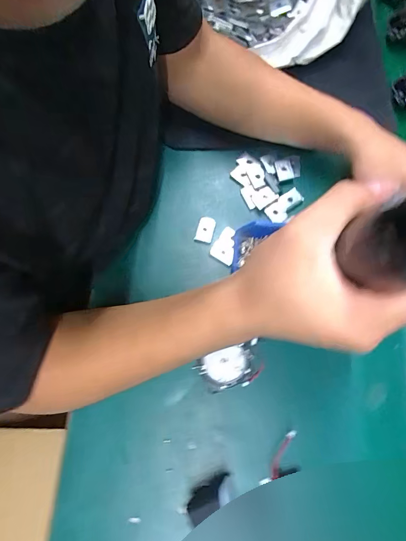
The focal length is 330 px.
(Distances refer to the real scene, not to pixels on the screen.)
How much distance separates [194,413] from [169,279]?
5.78 inches

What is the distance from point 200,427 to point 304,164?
321 mm

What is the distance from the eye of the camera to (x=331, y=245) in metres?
0.172

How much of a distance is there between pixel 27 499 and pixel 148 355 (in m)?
0.399

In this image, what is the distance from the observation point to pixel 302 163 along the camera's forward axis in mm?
410

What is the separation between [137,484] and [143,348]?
16.7 cm

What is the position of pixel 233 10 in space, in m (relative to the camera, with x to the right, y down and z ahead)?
(0.040, -0.342, 0.440)

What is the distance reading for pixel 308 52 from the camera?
0.438m

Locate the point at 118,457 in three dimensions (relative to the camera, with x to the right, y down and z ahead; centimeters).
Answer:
(-8.2, 18.1, 32.5)

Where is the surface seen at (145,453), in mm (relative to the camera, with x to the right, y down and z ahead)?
(-56, 179, 327)

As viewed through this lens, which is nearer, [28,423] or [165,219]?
[165,219]

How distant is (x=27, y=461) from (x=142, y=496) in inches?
9.93

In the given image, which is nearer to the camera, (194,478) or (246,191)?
(194,478)

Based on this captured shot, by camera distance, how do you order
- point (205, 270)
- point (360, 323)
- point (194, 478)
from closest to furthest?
point (360, 323)
point (194, 478)
point (205, 270)

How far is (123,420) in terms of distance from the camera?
33.9cm

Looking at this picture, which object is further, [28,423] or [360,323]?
[28,423]

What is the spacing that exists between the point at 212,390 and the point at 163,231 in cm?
18.8

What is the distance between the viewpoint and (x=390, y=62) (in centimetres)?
47.8

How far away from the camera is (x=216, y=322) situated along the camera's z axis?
0.699 feet

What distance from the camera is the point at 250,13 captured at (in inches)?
17.25

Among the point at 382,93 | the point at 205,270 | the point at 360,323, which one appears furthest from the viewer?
the point at 382,93

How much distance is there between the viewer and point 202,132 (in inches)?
16.90

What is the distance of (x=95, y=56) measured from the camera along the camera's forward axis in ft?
0.695
